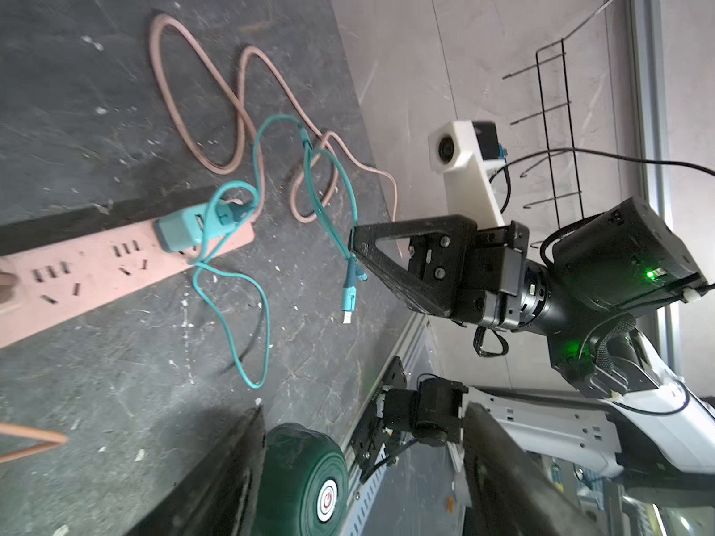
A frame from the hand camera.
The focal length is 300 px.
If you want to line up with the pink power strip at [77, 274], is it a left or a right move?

To center on the pink power strip, the arm must translate left.

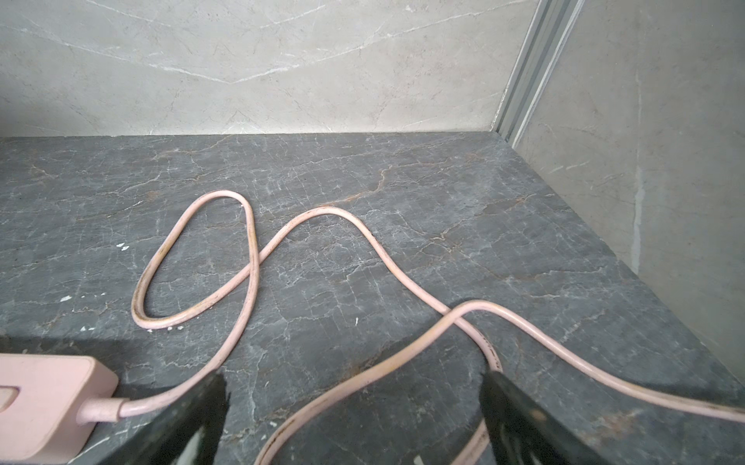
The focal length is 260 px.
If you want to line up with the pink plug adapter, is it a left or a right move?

To center on the pink plug adapter, the arm must translate left.

